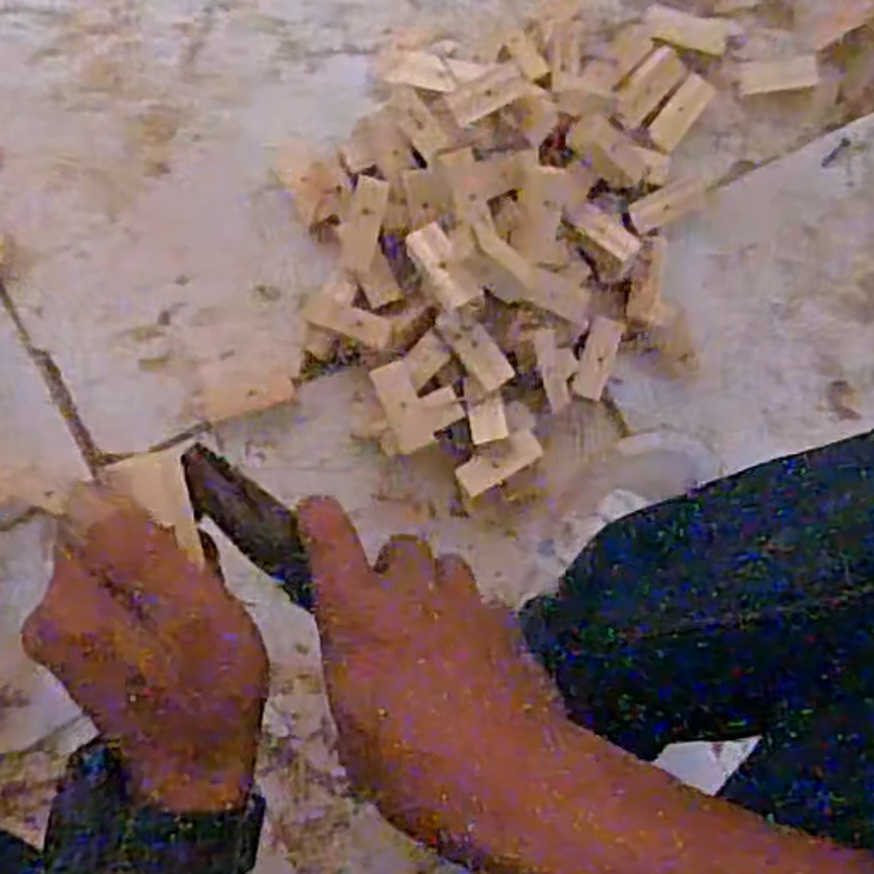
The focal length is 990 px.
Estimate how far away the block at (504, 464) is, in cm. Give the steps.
Edges: (458, 486), (539, 441)
Actual span ≈ 5.5 cm
Apparent span = √((539 − 458)² + (486 − 441)²) = 93 px
Depth = focal length × actual span / apparent span = 990 × 5.5 / 93 = 58.5 cm
